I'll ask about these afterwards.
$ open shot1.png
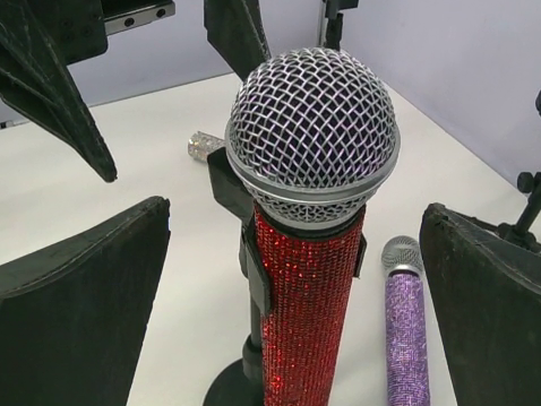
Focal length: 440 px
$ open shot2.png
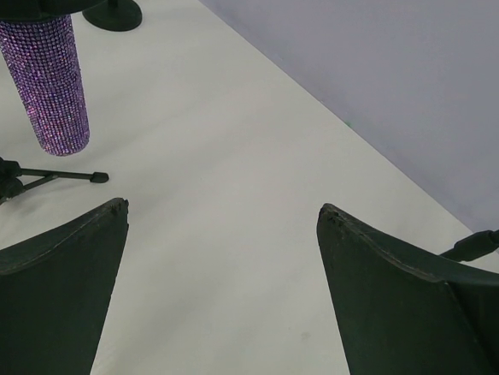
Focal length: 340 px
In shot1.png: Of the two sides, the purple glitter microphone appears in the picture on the right.
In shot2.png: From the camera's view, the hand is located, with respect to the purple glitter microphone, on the right.
